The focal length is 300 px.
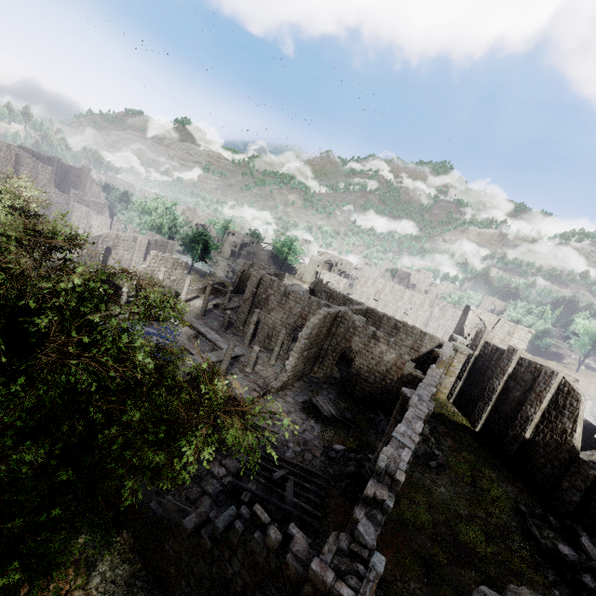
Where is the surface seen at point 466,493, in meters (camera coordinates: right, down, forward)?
(10.68, 12.40, 18.94)

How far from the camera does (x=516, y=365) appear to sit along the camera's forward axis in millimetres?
26297

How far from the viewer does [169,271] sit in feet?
113

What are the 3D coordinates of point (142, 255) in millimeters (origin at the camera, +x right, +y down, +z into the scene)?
(-22868, -6212, 43688)

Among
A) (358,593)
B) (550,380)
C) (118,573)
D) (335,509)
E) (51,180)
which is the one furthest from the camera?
(51,180)

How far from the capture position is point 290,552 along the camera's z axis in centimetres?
753

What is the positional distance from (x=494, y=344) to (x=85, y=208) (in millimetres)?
61381

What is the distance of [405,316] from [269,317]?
49067 millimetres

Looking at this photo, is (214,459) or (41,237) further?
(214,459)

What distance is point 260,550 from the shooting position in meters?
7.90

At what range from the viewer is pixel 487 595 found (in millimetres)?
11016

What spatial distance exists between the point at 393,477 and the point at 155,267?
31803 mm

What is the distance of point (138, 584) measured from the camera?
992 centimetres

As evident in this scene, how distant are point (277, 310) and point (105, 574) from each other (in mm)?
23207

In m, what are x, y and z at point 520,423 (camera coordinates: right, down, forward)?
(17.64, 9.95, 23.67)

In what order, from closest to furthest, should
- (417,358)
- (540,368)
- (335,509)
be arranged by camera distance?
(335,509) → (540,368) → (417,358)

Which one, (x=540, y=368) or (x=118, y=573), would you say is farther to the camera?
(x=540, y=368)

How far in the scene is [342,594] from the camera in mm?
6379

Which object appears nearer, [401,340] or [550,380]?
[550,380]

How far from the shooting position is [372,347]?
2628 centimetres

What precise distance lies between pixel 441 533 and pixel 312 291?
32.2 metres

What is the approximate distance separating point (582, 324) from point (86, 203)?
324 ft

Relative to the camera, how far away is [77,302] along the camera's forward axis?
23.8ft
